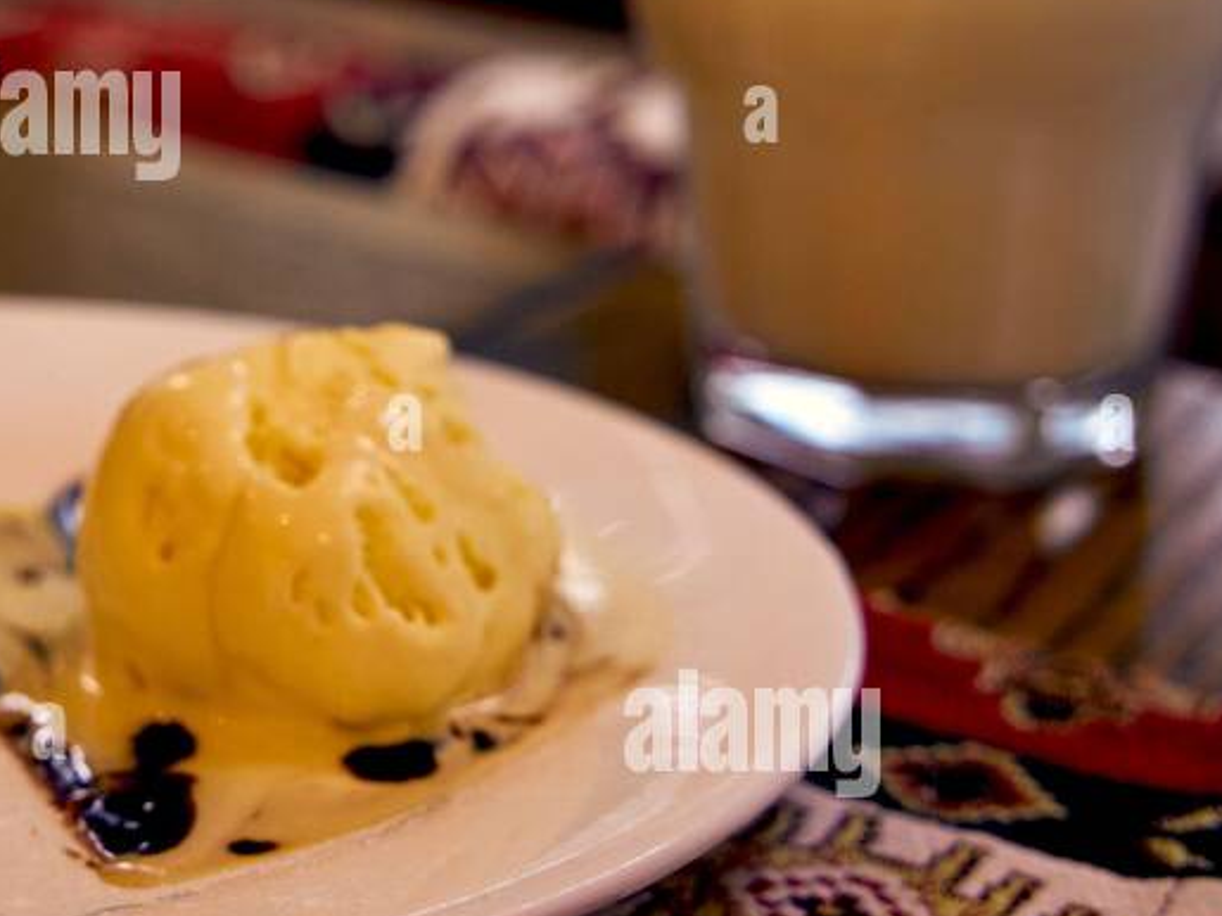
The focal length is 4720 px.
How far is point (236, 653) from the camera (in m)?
0.459
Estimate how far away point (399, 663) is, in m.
0.451
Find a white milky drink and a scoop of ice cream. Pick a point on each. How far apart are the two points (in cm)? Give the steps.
White milky drink: at (938, 8), depth: about 54.8 cm
Scoop of ice cream: at (312, 537), depth: about 45.5 cm
Offset across the image: about 9.6 cm
Depth offset = 54.8 - 45.5 = 9.3 cm
Straight-line distance = sqrt(offset across the image^2 + depth offset^2) = sqrt(9.6^2 + 9.3^2) = 13.4 cm
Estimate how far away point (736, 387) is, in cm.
57.0
